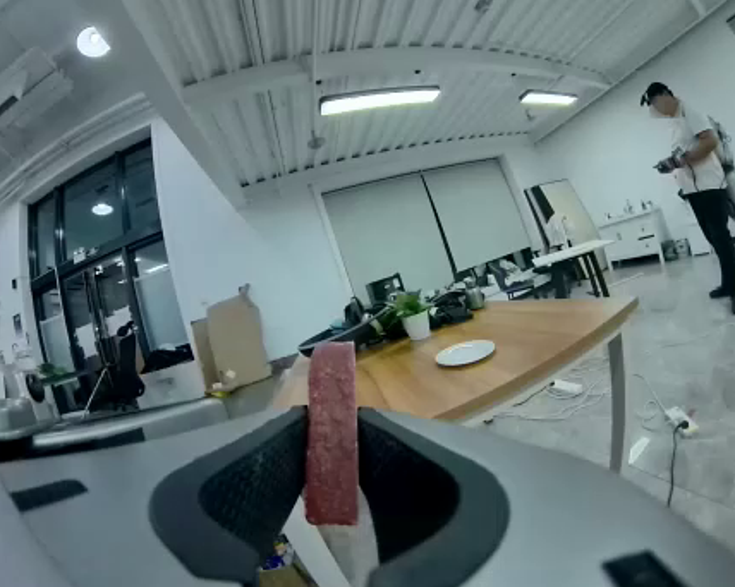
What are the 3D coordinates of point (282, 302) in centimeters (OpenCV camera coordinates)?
(-119.7, 13.7, 353.3)

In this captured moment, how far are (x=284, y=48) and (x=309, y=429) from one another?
2.474 meters

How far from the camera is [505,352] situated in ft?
1.964

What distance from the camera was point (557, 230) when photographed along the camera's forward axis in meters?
3.749

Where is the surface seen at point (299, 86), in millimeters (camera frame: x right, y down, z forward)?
(-575, -1910, 1947)

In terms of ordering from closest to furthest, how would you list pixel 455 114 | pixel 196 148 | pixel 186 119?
1. pixel 186 119
2. pixel 196 148
3. pixel 455 114

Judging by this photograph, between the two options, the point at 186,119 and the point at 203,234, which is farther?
the point at 203,234

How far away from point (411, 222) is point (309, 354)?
347.0cm

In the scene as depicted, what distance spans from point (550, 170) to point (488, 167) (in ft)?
4.306

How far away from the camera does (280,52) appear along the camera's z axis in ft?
4.939

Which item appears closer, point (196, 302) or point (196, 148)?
point (196, 148)

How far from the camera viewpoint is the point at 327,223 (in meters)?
3.700

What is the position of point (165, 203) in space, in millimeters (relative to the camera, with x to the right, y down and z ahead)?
(-3089, -1410, 3180)

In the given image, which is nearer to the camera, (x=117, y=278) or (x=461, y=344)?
(x=461, y=344)

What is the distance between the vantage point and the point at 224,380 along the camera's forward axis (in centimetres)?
300.5

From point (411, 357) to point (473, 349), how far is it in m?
0.200

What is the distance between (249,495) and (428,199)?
4511 millimetres

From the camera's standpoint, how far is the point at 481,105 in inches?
120.68

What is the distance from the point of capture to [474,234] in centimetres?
424.0

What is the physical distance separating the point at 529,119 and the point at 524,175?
1274mm

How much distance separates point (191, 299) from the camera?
3.279 m

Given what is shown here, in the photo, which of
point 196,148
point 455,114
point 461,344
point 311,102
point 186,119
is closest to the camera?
point 461,344

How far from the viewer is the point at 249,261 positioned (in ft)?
11.323
